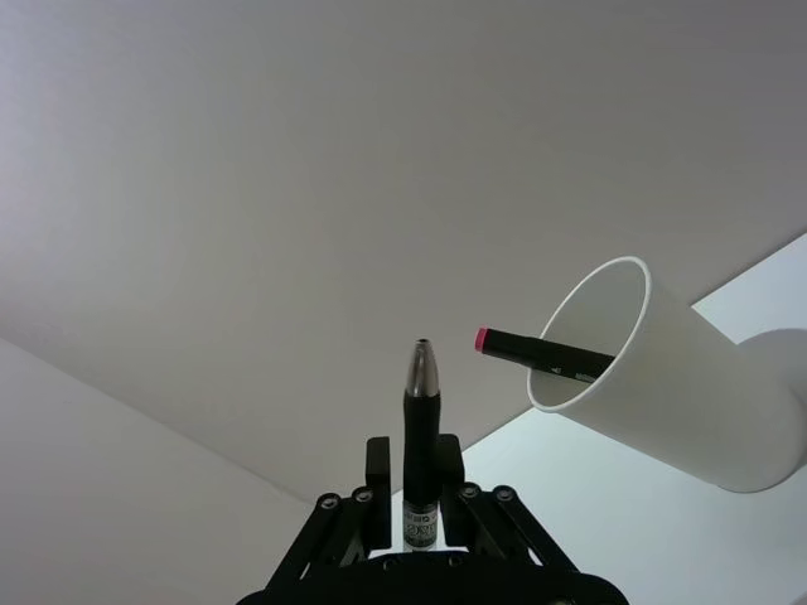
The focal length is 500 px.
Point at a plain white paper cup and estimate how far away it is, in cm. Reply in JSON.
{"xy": [682, 396], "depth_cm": 21.3}
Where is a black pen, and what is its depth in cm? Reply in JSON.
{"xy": [421, 396], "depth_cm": 14.8}
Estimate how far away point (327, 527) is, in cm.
13.4
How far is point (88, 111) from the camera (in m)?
0.411
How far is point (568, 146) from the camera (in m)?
0.316
